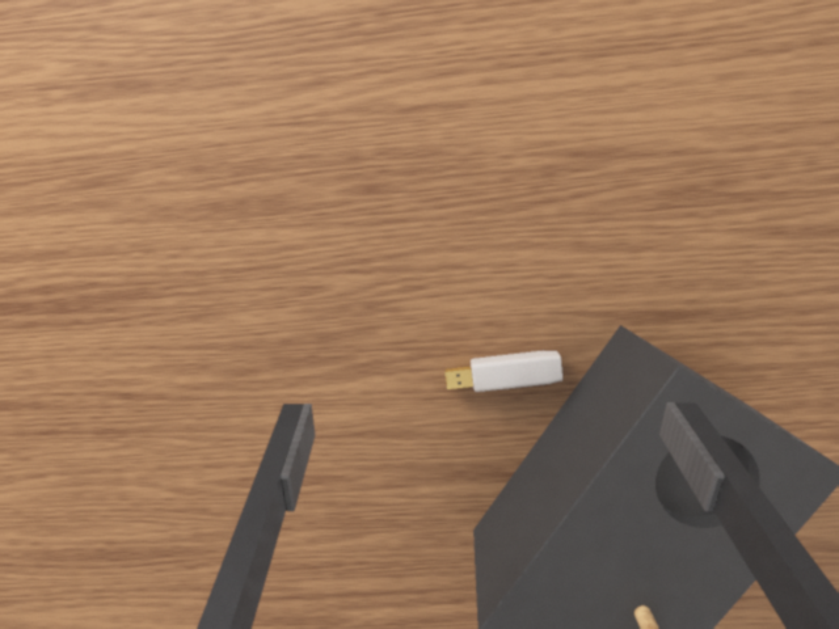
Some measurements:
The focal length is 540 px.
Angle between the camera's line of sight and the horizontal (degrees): 79
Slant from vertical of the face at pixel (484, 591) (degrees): 0
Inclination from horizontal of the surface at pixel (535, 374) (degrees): 0
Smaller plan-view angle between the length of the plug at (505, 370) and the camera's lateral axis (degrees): 8
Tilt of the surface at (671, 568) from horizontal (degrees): 0
